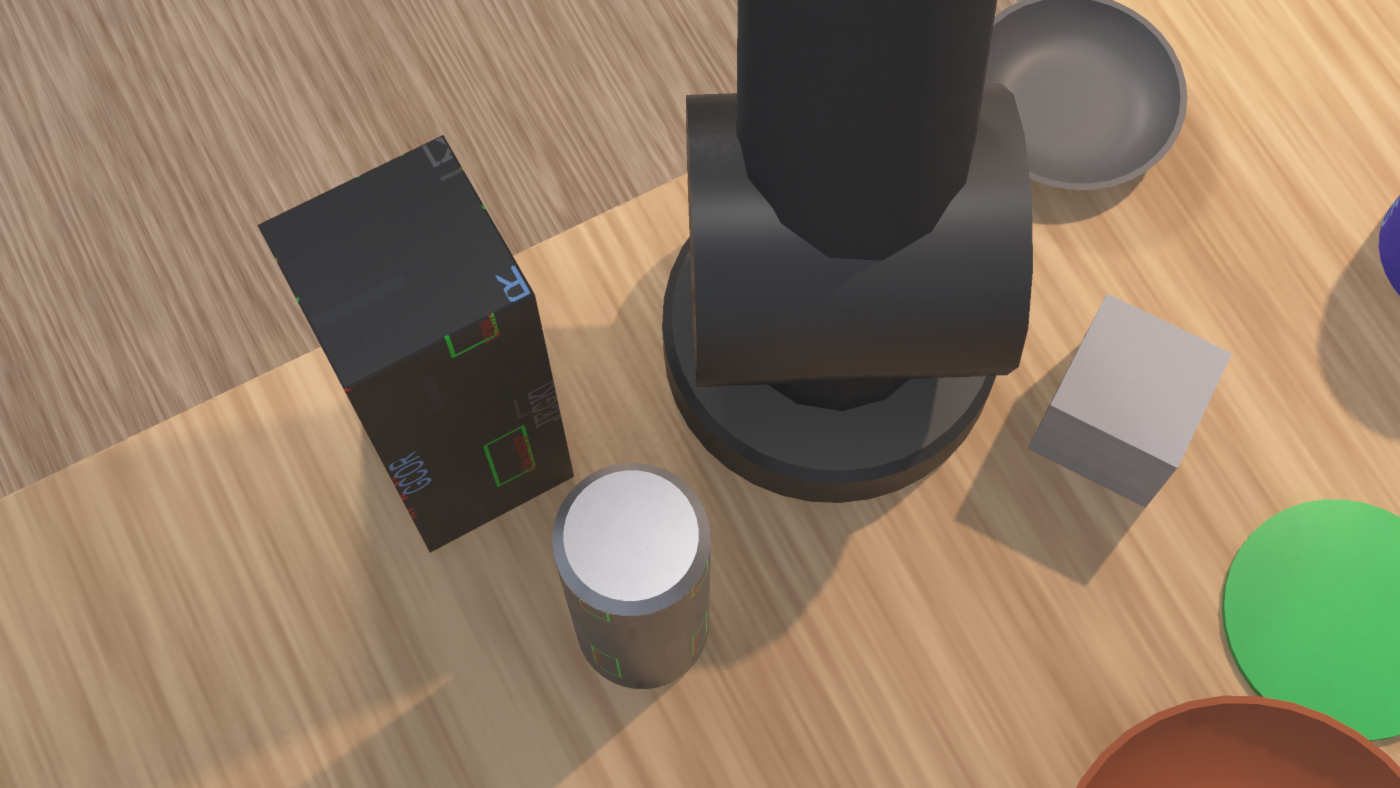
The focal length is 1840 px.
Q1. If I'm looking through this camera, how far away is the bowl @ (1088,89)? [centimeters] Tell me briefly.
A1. Somewhere near 82 cm.

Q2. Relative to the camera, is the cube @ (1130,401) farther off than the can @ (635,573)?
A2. yep

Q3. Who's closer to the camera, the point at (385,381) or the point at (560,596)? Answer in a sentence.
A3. The point at (385,381) is closer to the camera.

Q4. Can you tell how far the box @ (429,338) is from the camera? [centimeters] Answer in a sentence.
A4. I'd estimate 57 cm.

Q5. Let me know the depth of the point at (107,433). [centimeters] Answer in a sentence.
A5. It's about 149 cm away.

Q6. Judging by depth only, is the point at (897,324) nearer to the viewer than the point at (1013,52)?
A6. yep

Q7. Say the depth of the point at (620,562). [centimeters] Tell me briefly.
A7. 61 cm from the camera.

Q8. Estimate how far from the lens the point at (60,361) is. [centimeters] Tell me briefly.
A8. 151 cm, roughly.

